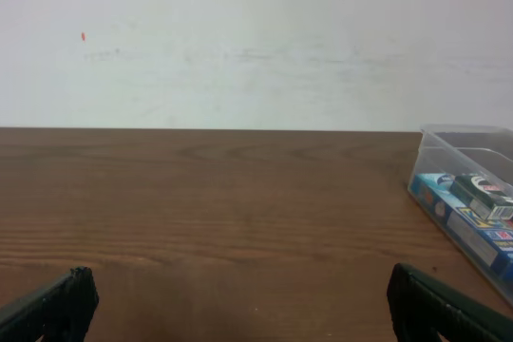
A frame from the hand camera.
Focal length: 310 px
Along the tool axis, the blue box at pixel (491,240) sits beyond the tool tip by 0.183 m.
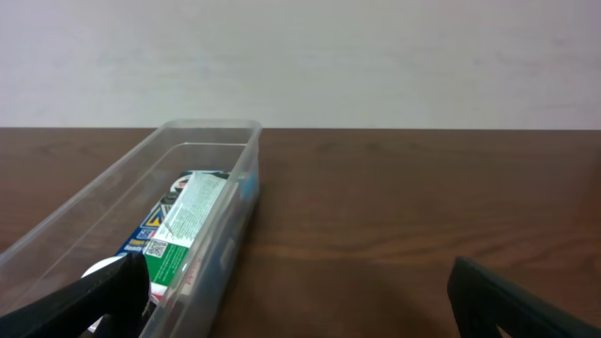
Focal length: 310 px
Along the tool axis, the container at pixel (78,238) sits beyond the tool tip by 0.144 m.
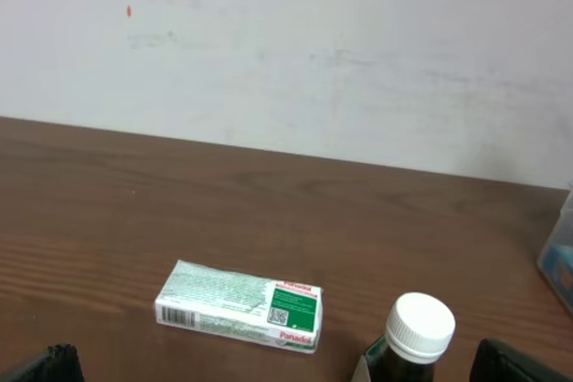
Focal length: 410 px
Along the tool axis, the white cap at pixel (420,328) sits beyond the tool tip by 0.080 m.
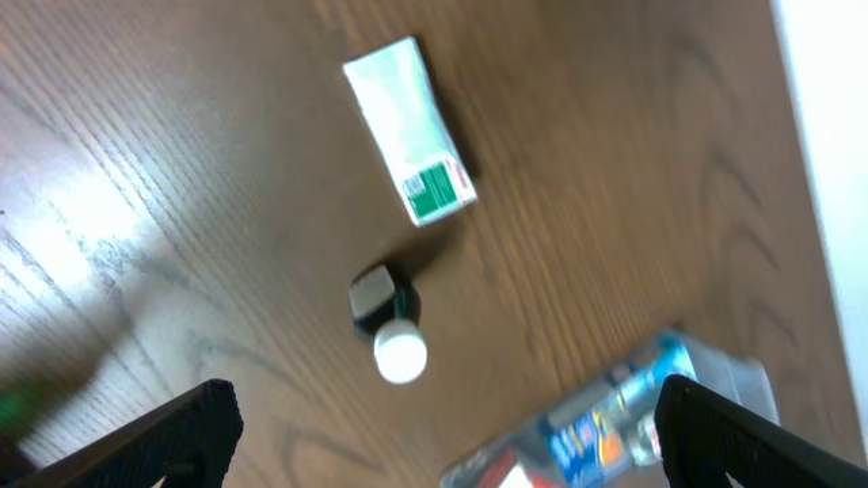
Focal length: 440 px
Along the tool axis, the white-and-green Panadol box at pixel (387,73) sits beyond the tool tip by 0.245 m.
